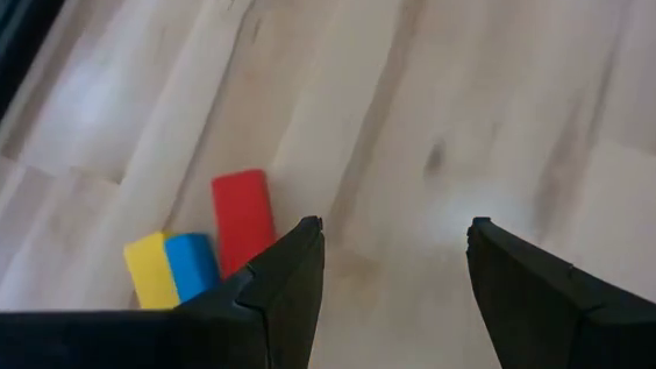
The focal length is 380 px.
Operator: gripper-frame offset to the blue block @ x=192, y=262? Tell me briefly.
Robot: Go 101 millimeters left, 60 millimeters down and 73 millimeters forward.
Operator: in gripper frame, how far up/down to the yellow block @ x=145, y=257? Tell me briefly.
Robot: It's 61 millimeters down in the gripper's frame.
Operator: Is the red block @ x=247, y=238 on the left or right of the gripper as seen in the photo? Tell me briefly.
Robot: Easy: left.
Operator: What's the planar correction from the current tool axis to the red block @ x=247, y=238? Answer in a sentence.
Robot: It's 74 millimeters left and 52 millimeters down in the gripper's frame.
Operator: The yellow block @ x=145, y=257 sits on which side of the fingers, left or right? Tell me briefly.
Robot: Going by the photo, left.
